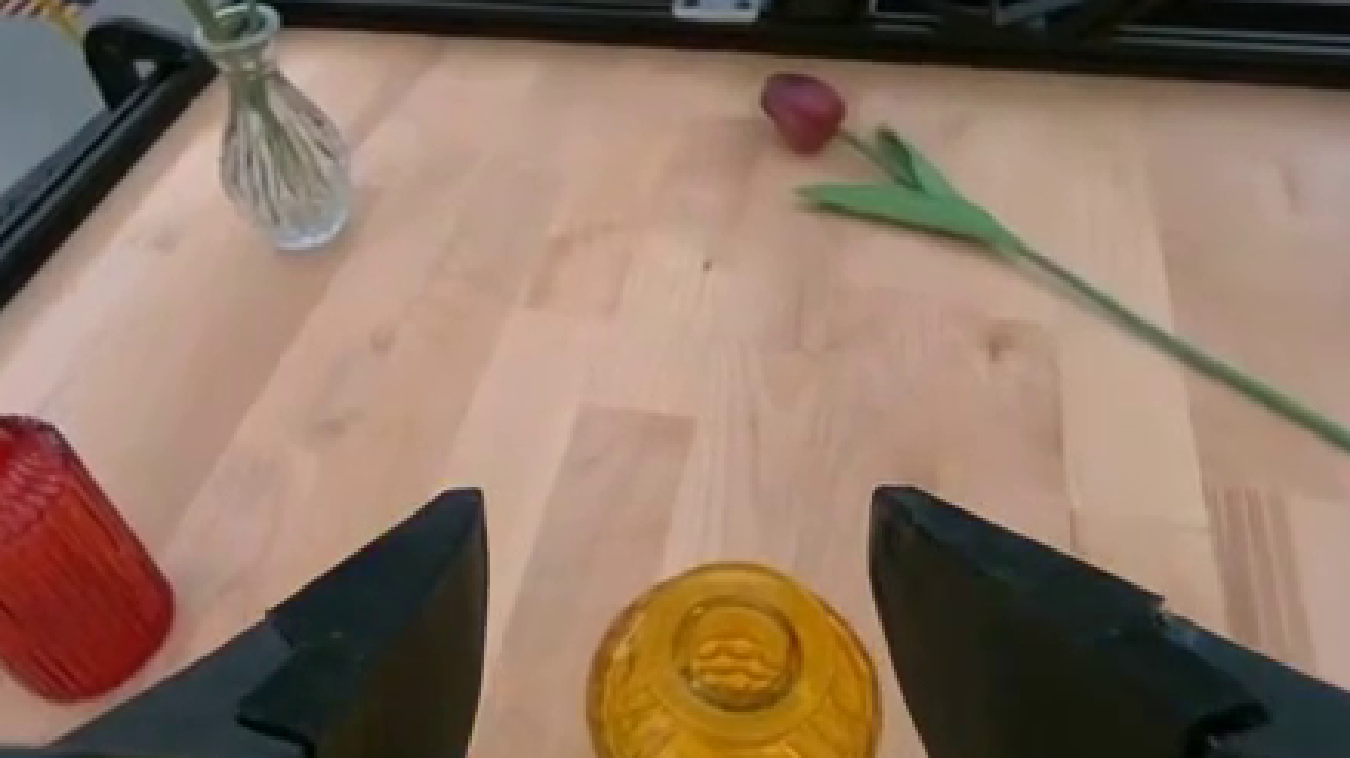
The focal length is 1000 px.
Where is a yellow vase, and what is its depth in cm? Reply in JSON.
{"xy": [732, 670], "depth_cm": 22.9}
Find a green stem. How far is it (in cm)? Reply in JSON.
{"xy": [1249, 386], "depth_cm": 39.0}
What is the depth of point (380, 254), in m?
0.50
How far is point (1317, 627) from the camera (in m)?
0.32
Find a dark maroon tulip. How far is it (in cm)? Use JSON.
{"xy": [805, 109], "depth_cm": 50.9}
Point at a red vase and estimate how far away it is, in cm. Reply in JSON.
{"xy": [4, 534], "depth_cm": 28.7}
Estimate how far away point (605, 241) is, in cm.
48.9
